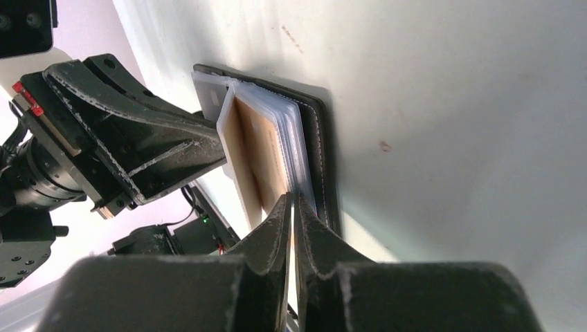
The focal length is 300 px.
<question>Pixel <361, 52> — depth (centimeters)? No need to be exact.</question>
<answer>~9 cm</answer>
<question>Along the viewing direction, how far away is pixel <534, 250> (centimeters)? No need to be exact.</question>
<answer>~7 cm</answer>
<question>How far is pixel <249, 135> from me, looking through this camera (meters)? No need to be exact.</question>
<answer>~0.16 m</answer>
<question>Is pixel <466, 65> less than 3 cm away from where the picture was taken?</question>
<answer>no</answer>
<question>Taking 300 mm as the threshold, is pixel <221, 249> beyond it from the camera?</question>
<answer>yes</answer>
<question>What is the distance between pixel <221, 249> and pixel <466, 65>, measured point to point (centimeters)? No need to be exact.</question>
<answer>~46 cm</answer>
